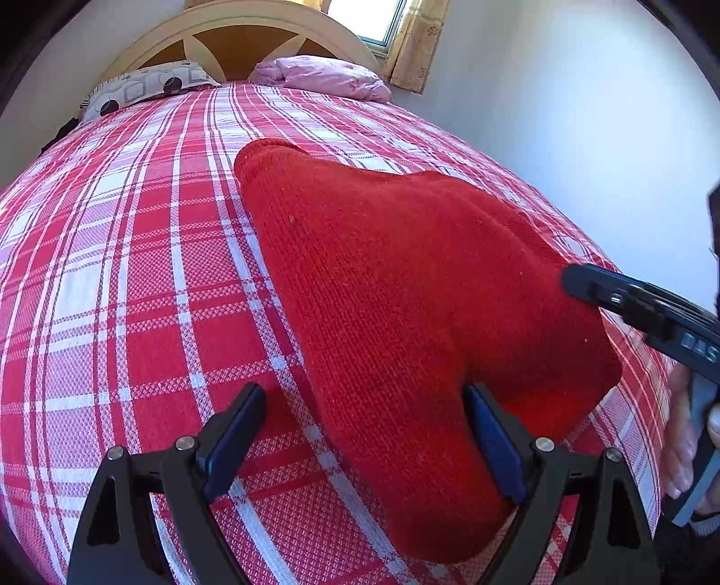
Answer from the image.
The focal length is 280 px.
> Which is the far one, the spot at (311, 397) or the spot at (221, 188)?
The spot at (221, 188).
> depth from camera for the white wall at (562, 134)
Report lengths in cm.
104.5 centimeters.
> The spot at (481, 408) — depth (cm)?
9.2 centimeters.
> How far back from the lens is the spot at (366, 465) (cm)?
8.4 centimeters.
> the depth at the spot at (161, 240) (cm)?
15.5 centimeters.
